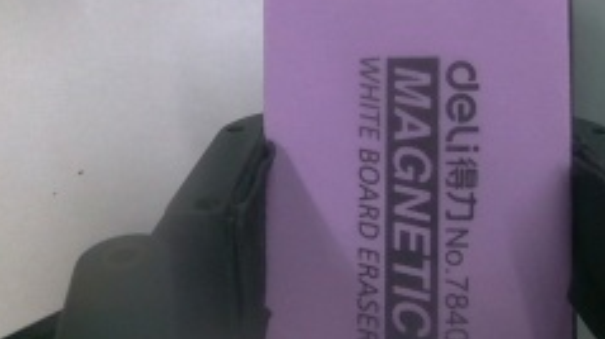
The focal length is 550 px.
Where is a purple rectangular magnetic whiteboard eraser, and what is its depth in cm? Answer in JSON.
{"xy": [418, 337], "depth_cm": 7.9}
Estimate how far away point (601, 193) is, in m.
0.073
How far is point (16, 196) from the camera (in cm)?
14.9
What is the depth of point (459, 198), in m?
0.079
